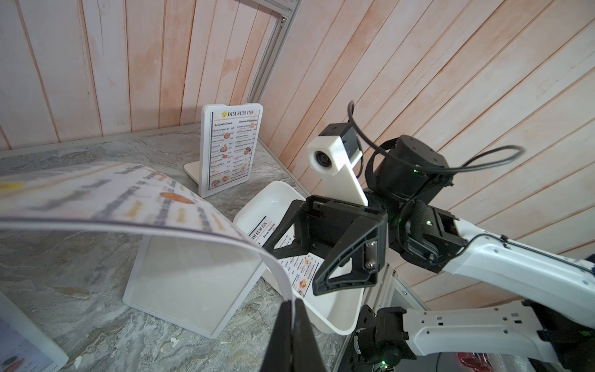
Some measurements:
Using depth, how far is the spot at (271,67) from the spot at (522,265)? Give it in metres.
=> Approximately 0.754 metres.
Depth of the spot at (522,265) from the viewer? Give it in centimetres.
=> Approximately 26.4 centimetres.
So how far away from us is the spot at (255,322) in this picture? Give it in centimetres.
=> Approximately 42.5 centimetres.
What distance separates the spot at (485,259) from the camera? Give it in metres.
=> Approximately 0.269 metres.
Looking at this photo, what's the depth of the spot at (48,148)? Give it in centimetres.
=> Approximately 42.1 centimetres.
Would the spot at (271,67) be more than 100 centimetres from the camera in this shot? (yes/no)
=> No.
